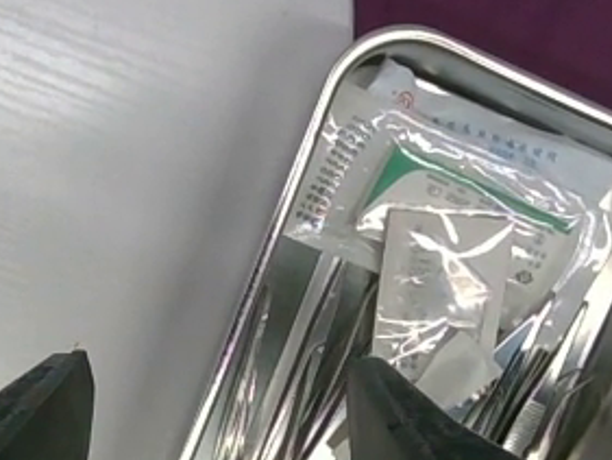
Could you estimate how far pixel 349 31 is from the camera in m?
0.32

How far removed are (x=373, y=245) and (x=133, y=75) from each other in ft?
0.35

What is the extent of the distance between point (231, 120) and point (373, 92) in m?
0.05

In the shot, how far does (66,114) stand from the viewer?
300 mm

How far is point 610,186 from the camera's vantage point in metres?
0.33

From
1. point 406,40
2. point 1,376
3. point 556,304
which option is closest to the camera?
point 406,40

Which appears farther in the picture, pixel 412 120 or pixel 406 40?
pixel 412 120

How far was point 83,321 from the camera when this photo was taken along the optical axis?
0.31m

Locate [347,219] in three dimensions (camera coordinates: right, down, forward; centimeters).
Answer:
(1.5, -0.4, 31.4)

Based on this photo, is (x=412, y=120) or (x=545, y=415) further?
(x=545, y=415)

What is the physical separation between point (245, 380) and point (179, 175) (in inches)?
3.19

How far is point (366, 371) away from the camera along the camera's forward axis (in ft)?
0.42

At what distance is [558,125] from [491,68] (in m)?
0.05

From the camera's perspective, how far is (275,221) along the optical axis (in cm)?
27.8

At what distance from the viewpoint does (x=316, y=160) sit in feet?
1.00

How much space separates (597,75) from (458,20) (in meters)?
0.06

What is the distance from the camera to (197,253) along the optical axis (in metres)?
0.32

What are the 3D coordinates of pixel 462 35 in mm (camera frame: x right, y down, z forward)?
(58, -72, 325)

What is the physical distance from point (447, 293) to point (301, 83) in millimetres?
95

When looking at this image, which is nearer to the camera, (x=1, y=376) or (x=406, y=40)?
(x=406, y=40)

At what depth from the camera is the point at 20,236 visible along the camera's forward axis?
301mm

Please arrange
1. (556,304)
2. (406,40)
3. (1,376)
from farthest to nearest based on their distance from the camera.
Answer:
(556,304) → (1,376) → (406,40)

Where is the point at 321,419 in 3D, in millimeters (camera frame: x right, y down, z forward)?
(6, 73, 326)
